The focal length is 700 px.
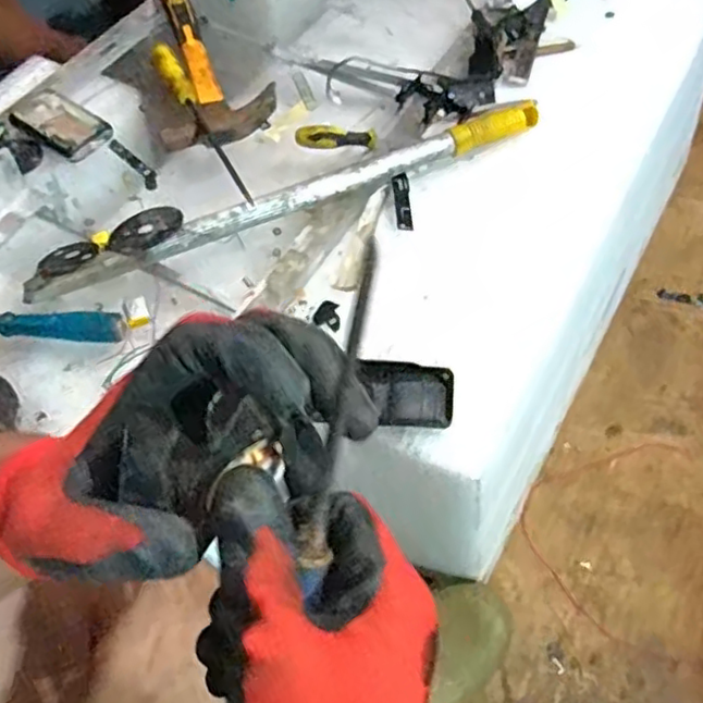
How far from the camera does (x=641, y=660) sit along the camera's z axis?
2.388ft

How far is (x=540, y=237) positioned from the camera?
693mm

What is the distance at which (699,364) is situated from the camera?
980mm

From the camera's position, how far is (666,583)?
775 millimetres

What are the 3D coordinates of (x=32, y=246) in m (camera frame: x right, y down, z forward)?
(-0.305, -0.100, 0.669)

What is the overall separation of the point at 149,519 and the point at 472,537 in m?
0.423

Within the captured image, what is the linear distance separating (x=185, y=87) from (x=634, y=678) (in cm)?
77.5

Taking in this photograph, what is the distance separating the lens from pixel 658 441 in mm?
895

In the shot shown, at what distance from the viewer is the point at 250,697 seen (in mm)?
223

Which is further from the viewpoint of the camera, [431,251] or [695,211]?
[695,211]

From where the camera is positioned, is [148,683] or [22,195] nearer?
[148,683]

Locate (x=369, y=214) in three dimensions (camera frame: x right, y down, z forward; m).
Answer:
(0.018, -0.139, 0.711)

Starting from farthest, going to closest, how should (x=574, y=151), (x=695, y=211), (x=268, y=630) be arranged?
(x=695, y=211)
(x=574, y=151)
(x=268, y=630)

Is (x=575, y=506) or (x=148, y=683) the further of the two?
(x=575, y=506)

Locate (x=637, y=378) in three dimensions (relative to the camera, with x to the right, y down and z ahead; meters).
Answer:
(0.388, 0.036, 0.950)

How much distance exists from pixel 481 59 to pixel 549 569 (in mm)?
592

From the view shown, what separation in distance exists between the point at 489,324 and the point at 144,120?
1.436 ft

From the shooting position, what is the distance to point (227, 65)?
2.751 ft

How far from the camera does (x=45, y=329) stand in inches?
24.27

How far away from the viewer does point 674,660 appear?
0.724 metres

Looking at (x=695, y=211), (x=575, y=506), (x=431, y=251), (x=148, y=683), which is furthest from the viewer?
(x=695, y=211)

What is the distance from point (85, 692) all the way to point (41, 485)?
228mm

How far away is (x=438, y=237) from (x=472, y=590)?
0.355 meters
